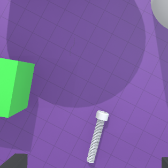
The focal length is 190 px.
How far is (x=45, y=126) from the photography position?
15.2 cm

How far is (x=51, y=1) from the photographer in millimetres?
147

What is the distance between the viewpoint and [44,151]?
0.503 feet

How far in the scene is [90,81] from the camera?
0.149 meters

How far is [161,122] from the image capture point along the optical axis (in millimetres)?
149

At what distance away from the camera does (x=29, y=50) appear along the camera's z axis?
14.9 cm

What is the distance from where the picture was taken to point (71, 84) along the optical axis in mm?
150

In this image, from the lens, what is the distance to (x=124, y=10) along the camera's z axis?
145 mm
